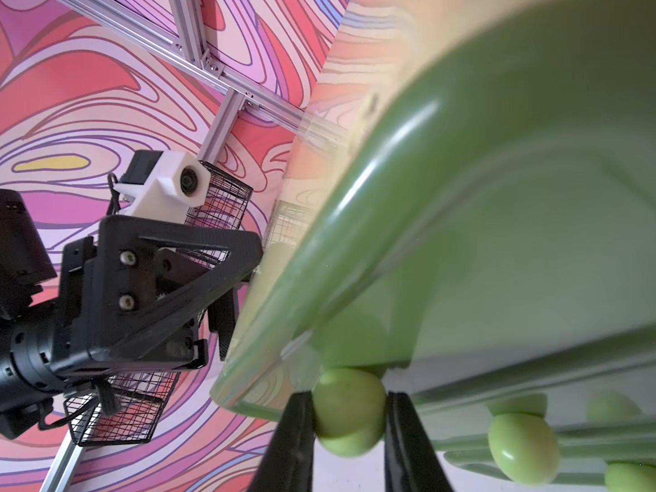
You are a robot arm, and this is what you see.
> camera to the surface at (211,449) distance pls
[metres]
0.573 m, roughly.
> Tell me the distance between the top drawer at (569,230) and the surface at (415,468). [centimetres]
About 5.4 cm, straight-line.
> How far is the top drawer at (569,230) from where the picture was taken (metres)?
Roughly 0.042 m.
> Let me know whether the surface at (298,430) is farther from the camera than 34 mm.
yes
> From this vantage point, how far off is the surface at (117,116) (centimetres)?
Maybe 56.2 cm.
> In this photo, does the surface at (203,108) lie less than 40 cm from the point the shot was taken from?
no
